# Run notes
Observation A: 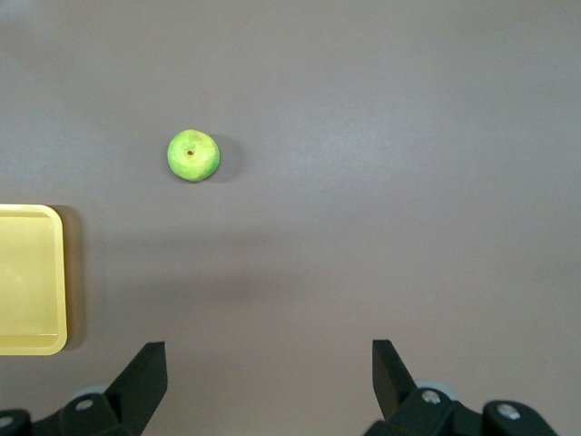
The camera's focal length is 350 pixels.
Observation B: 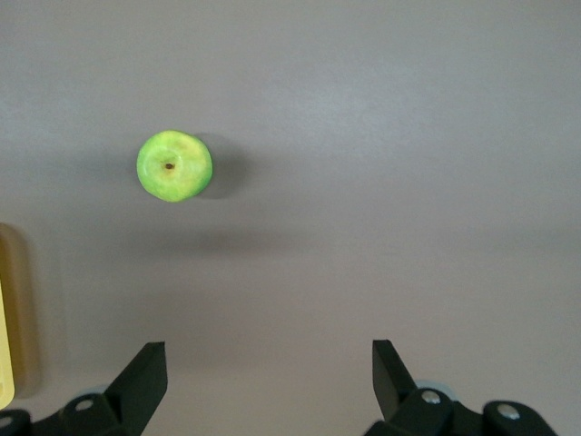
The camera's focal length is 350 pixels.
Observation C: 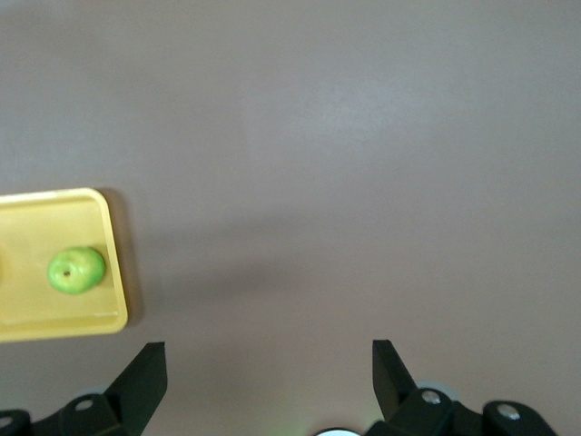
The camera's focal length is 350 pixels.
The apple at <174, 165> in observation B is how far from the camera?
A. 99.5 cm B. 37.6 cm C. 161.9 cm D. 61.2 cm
B. 37.6 cm
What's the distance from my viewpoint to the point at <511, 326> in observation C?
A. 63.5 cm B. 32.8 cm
A. 63.5 cm
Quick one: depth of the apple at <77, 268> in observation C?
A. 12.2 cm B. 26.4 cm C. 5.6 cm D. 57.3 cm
D. 57.3 cm
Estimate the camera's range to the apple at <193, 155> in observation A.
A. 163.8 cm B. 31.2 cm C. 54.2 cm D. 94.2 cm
C. 54.2 cm
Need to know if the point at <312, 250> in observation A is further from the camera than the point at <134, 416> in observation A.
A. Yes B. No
A. Yes
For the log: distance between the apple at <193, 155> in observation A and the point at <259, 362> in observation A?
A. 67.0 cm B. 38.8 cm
B. 38.8 cm
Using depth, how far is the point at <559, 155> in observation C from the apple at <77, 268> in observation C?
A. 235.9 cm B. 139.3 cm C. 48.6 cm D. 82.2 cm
D. 82.2 cm
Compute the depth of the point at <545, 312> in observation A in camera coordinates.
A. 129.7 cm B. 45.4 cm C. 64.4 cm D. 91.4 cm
C. 64.4 cm
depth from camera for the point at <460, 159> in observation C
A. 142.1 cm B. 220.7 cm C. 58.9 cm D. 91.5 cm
C. 58.9 cm
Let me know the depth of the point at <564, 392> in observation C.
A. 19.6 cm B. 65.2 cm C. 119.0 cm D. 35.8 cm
B. 65.2 cm
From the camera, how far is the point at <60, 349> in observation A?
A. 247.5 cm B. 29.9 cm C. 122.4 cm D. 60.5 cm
D. 60.5 cm
